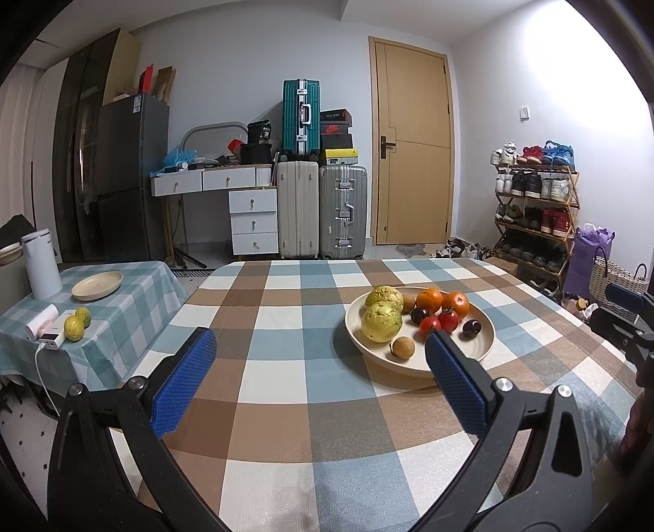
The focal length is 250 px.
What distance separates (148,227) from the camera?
5.433 ft

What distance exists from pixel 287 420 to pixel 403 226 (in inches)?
99.14

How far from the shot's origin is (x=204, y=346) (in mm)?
96

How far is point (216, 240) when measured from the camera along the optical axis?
2221 mm

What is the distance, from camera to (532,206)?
130.7cm

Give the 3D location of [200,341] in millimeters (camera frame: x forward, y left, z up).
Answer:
(93, 50, -36)

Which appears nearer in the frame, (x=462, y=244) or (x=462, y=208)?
(x=462, y=244)

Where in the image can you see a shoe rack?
(535, 213)

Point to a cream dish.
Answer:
[97, 285]

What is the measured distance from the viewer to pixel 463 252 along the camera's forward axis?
206.5cm

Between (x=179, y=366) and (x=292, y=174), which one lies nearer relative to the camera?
(x=179, y=366)

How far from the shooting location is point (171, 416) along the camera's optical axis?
60 mm

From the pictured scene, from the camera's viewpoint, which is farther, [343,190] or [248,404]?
[343,190]

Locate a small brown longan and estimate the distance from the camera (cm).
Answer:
(402, 348), 24.8 cm

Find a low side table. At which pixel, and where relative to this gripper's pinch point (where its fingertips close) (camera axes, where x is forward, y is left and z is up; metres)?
(135, 303), offset (0.440, 0.531, -0.100)

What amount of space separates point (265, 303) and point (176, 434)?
0.260 m

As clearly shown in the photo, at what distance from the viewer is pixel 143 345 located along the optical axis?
0.574 m

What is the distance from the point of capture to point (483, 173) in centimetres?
199.0

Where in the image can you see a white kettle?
(41,264)

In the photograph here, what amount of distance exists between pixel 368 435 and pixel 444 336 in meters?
0.135

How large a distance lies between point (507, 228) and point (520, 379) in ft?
6.388

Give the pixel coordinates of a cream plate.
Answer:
(480,352)

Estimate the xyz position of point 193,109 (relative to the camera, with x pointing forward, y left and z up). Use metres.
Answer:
(1.846, 1.185, 1.364)
